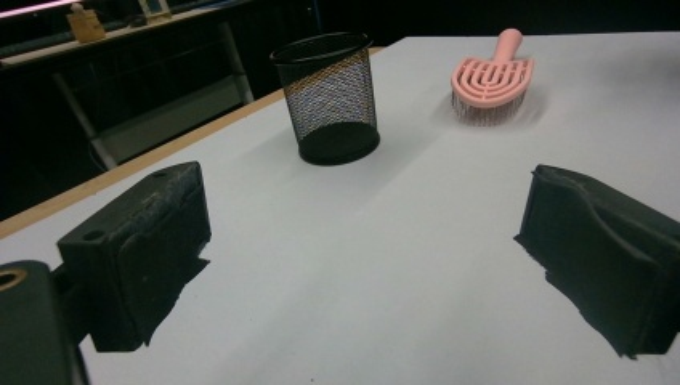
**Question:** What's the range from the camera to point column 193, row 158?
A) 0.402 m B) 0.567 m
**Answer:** A) 0.402 m

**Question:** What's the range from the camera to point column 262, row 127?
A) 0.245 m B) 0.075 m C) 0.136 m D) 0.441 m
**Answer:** D) 0.441 m

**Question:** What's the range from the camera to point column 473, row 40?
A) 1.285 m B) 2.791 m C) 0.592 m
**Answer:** C) 0.592 m

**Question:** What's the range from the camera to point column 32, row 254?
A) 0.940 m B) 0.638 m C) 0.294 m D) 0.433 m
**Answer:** C) 0.294 m

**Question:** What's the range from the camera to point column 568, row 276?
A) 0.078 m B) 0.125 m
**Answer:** A) 0.078 m

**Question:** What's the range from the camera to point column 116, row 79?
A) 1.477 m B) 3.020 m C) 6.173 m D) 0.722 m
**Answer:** A) 1.477 m

